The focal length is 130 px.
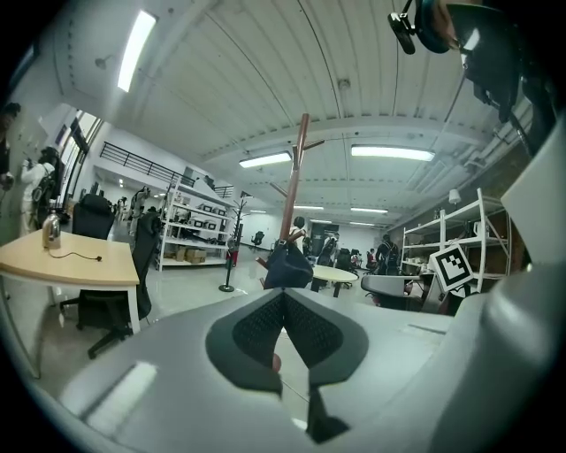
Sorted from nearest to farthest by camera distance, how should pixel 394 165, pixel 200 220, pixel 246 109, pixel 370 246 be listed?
1. pixel 246 109
2. pixel 394 165
3. pixel 200 220
4. pixel 370 246

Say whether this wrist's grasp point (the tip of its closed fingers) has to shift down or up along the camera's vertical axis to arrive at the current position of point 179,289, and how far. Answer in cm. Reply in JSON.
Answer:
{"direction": "down", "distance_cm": 99.9}

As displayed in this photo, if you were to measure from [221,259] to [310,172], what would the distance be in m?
3.411

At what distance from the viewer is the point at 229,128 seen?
6.498 feet

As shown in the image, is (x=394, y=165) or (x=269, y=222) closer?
(x=394, y=165)

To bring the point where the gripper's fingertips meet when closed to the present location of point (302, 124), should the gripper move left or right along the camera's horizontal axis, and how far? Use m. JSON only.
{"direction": "right", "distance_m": 0.081}

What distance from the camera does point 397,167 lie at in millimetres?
2057

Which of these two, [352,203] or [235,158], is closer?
[235,158]

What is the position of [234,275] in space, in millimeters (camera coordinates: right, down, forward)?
(-1171, 1266, 3066)

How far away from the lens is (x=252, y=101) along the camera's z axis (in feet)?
4.610

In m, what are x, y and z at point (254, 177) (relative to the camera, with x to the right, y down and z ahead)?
(-0.868, -1.452, 3.946)

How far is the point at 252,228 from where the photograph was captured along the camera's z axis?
6.392 metres

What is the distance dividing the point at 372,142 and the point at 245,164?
234.9 centimetres

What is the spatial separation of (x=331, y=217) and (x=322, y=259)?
9.653ft

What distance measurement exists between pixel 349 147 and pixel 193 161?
3629 mm

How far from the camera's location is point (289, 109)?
4.892 ft

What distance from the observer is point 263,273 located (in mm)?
3737

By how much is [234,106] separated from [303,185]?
2.673 m

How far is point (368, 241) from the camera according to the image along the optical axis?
5.247 m

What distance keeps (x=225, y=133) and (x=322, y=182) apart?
2.623 metres

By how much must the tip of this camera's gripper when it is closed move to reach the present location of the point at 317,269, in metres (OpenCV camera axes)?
(0.576, 0.690, 1.982)

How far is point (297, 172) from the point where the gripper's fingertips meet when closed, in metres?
0.445

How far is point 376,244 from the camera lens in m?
5.106

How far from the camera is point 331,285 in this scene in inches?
129.49

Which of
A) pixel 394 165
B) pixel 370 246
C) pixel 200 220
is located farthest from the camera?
pixel 370 246

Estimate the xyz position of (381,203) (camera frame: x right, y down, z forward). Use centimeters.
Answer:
(346.8, -71.4, 401.6)

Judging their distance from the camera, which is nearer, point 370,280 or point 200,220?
point 370,280
